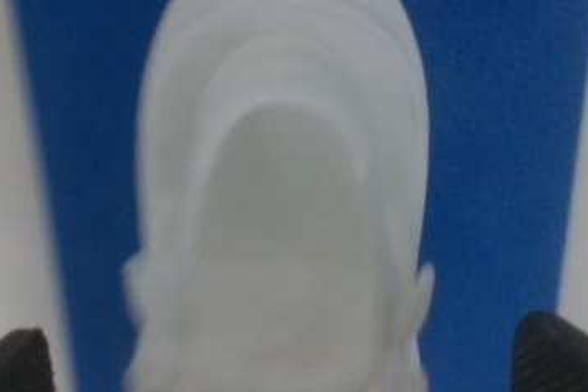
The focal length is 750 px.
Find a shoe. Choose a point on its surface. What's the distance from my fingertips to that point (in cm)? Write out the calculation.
Where the fingertips would meet: at (294, 377), depth ≈ 11.9 cm
Shoe: at (279, 193), depth ≈ 16.4 cm
Forward = object depth − fingertip depth = 16.4 − 11.9 = 4.5 cm
Right of the fingertips ≈ -0.2 cm
Down from the fingertips ≈ -2.9 cm
Distance = √(forward² + right² + down²) = √(4.5² + (-0.2)² + (-2.9)²) = 5.4 cm
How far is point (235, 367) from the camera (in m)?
0.18
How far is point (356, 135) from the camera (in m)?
0.16
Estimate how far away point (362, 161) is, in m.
0.16
